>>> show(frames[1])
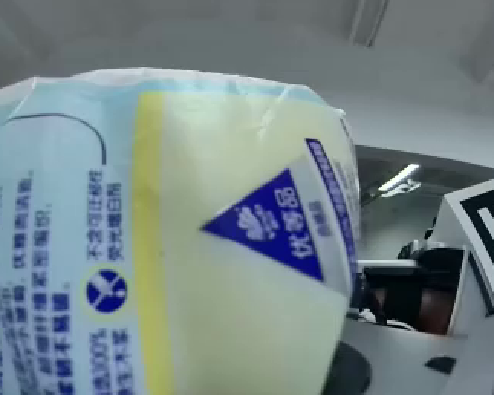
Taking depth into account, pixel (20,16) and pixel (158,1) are 6 feet apart.
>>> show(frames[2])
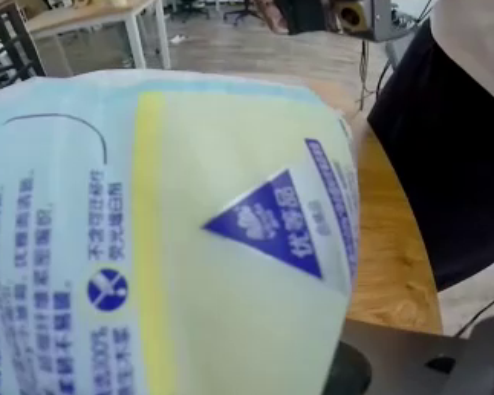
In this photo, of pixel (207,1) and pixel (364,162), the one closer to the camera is pixel (364,162).
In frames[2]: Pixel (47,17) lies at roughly 3 feet from the camera.
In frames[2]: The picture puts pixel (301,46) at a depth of 8 feet.
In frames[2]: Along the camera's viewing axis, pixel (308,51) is 8 feet out.
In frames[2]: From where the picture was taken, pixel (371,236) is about 1 foot away.
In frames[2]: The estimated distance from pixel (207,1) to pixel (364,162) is 15 feet.
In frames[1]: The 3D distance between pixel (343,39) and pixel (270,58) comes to 3 feet.
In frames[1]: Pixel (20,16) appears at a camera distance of 5 feet.
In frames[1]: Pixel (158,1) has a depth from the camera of 7 feet.
